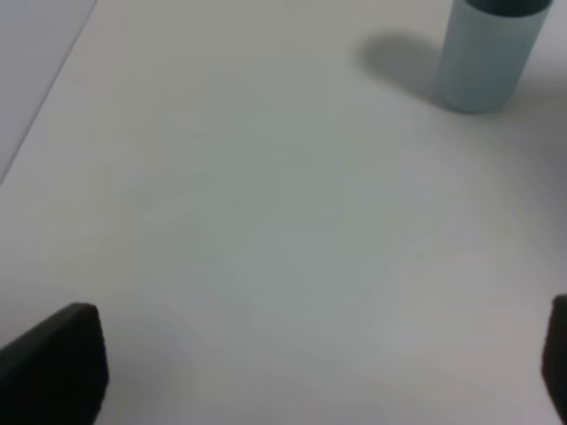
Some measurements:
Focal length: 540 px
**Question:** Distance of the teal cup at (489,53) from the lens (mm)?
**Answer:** 372 mm or so.

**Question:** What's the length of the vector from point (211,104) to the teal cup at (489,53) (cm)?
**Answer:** About 21.9 cm, straight-line.

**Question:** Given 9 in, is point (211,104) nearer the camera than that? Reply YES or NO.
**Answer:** NO

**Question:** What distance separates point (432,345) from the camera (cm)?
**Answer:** I'd say 31.9 cm.

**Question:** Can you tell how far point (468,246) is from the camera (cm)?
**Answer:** Estimated at 36.0 cm.

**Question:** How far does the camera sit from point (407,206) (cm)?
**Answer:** Close to 38.2 cm.

